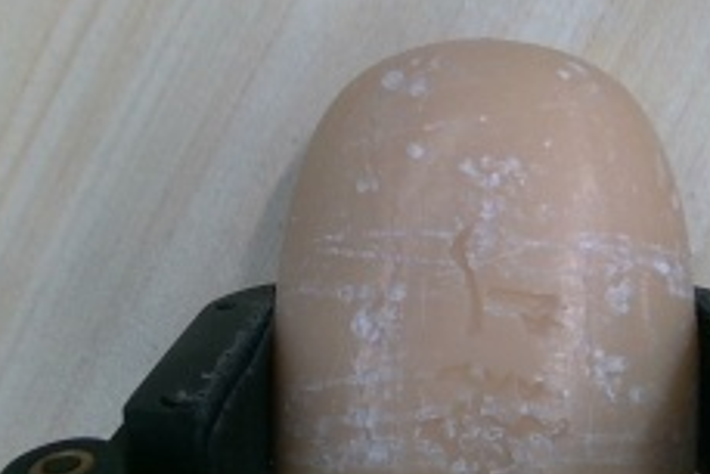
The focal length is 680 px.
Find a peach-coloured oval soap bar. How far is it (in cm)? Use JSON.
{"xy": [488, 329], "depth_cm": 7.3}
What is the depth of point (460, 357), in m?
0.073
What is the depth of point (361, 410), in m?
0.074
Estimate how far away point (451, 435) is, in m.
0.071
